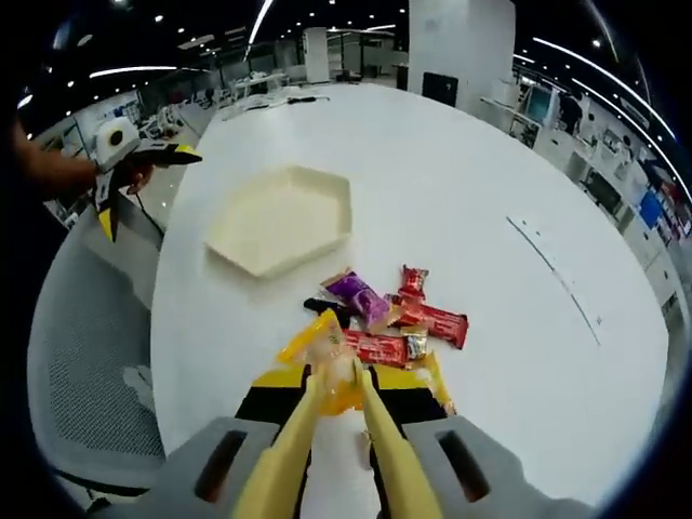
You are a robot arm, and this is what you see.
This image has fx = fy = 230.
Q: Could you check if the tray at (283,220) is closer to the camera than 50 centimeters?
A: Yep
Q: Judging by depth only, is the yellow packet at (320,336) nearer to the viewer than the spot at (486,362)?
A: Yep
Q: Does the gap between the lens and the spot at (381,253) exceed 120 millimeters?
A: Yep
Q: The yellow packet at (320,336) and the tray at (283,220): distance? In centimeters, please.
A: 22.0 centimeters
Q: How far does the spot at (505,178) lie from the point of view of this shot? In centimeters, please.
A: 40.7 centimeters
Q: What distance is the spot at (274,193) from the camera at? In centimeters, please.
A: 36.3 centimeters
